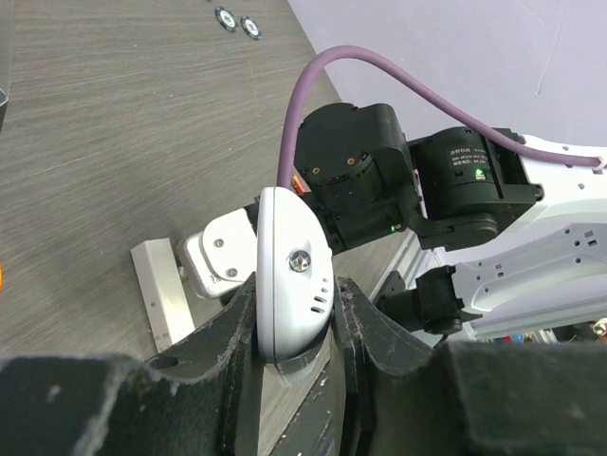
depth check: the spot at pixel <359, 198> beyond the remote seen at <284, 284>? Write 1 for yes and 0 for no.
1
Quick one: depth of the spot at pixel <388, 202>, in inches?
11.5 inches
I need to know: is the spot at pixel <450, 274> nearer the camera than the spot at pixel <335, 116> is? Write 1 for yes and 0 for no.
0
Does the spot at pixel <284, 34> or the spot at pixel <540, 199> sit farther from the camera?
The spot at pixel <284, 34>
